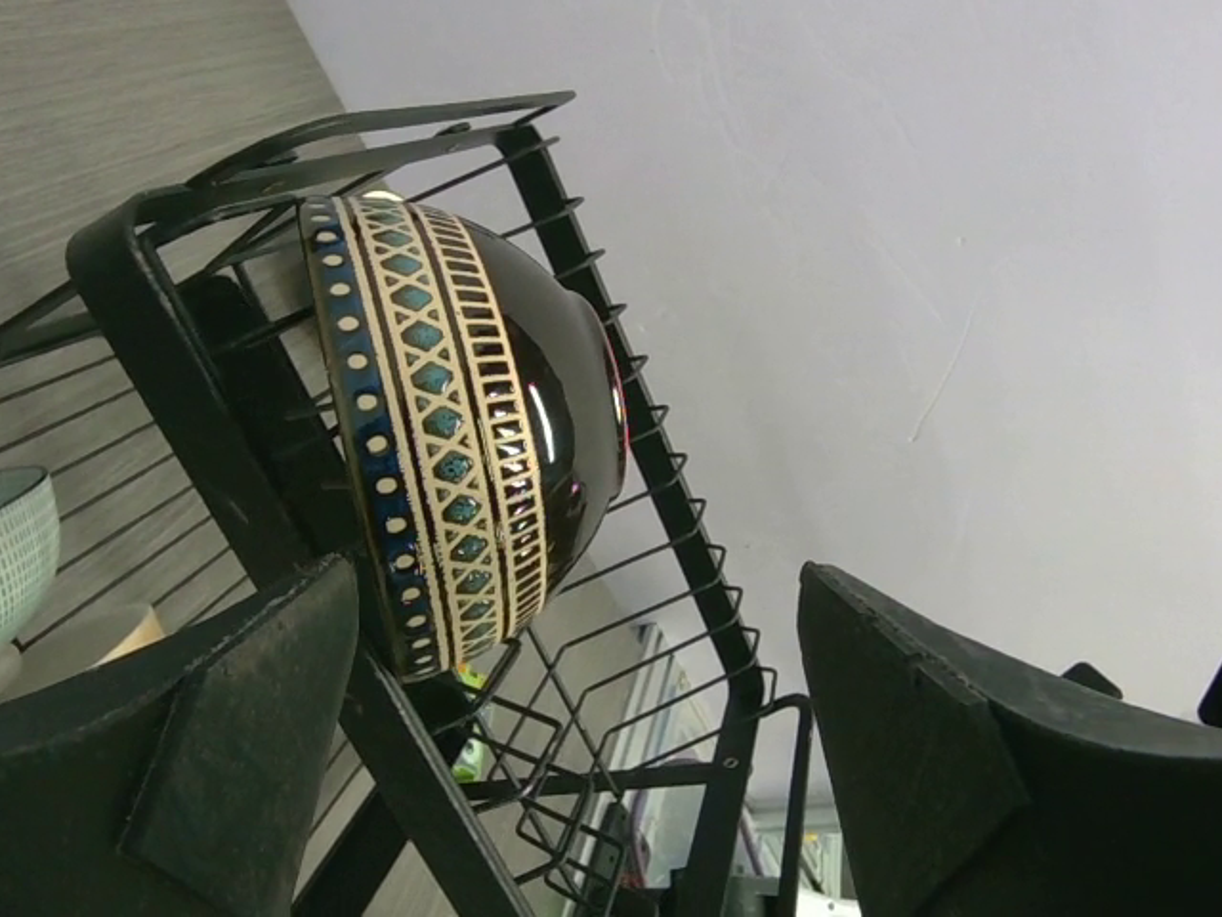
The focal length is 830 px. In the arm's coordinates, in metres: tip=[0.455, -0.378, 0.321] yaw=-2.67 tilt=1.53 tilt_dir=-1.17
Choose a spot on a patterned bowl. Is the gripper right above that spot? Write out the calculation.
Patterned bowl: pixel (466, 352)
Spot straight below the gripper: (470, 594)
Offset right in the image ≈ -0.025 m
Offset up in the image ≈ 0.036 m
Image right, in the arm's axes = (cos(yaw), sin(yaw)) = (cos(-2.67), sin(-2.67)) = (-0.891, -0.454)
Image up, in the arm's axes = (-sin(yaw), cos(yaw)) = (0.454, -0.891)
Move = offset right × image right + offset up × image up = -0.025 × (-0.891, -0.454) + 0.036 × (0.454, -0.891) = (0.039, -0.021) m
Goal = tip + move = (0.455, -0.378) + (0.039, -0.021) = (0.494, -0.399) m
Length of the move = √(0.039² + (-0.021)²) = 0.044 m
Lined up (within 0.02 m)? 0.044 ≥ 0.02, so no
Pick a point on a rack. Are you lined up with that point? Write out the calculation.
Rack: pixel (168, 362)
Spot straight below the gripper: (470, 594)
Offset right in the image ≈ -0.056 m
Offset up in the image ≈ 0.034 m
Image right, in the arm's axes = (cos(yaw), sin(yaw)) = (cos(-2.67), sin(-2.67)) = (-0.891, -0.454)
Image up, in the arm's axes = (-sin(yaw), cos(yaw)) = (0.454, -0.891)
Move = offset right × image right + offset up × image up = -0.056 × (-0.891, -0.454) + 0.034 × (0.454, -0.891) = (0.065, -0.005) m
Goal = tip + move = (0.455, -0.378) + (0.065, -0.005) = (0.520, -0.383) m
Length of the move = √(0.065² + (-0.005)²) = 0.065 m
Lined up (within 0.02 m)? 0.065 ≥ 0.02, so no
